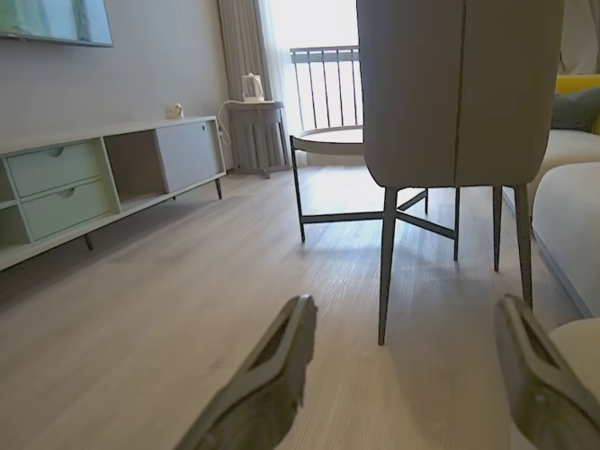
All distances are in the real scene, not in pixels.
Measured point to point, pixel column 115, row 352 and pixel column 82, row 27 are 78.3 in apart.
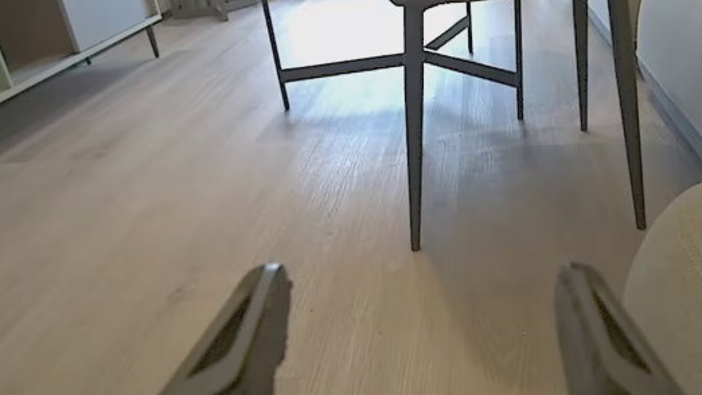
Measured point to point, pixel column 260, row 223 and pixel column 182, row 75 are 59.2 in apart.
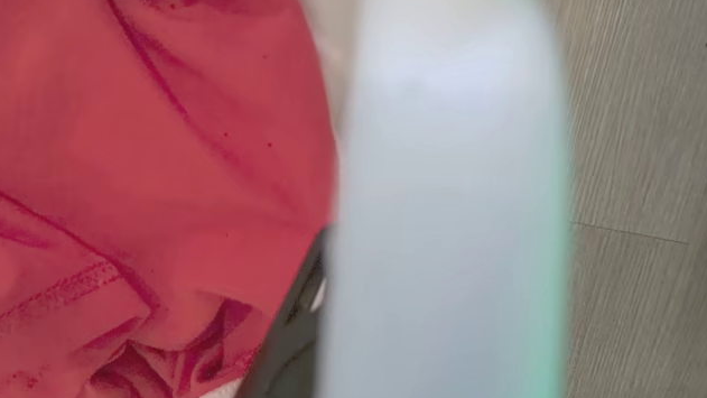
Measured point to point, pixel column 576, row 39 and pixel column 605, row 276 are 6.1 in apart.
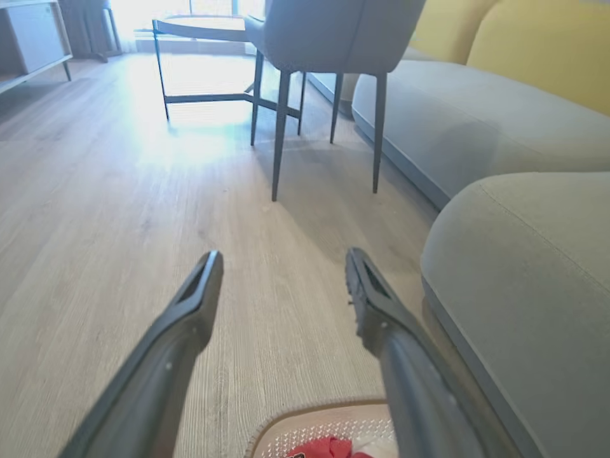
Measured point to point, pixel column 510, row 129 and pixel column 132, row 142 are 58.7 in apart.
